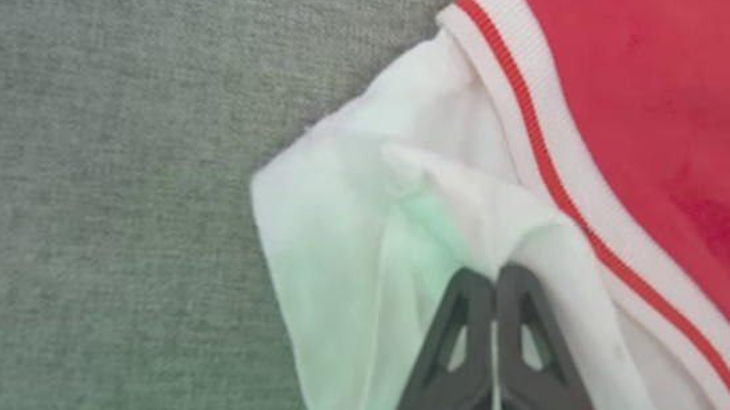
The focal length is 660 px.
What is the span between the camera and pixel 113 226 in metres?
0.121

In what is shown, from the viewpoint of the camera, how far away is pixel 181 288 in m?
0.121

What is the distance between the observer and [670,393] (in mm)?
106

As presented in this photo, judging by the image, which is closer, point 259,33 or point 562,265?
point 562,265

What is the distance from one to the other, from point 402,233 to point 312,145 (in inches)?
0.90

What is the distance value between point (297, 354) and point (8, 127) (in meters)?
0.061

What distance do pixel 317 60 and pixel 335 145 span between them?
21mm

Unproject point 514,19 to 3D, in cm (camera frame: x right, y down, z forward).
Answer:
(2.9, -3.6, 12.3)

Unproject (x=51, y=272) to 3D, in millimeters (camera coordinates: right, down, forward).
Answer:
(-50, 11, 120)

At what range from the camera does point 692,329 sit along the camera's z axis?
0.110 meters

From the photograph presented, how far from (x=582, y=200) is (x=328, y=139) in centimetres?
4.8

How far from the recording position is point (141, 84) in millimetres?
125

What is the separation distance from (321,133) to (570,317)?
0.054 metres

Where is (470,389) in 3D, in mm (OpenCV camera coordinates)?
(12, 21, 74)

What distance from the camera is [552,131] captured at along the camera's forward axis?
121 mm

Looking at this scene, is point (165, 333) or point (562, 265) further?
point (165, 333)

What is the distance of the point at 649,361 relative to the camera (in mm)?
108

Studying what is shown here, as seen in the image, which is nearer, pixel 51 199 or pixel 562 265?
pixel 562 265

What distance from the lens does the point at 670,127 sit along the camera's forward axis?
0.409 feet

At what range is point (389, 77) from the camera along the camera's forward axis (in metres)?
0.121
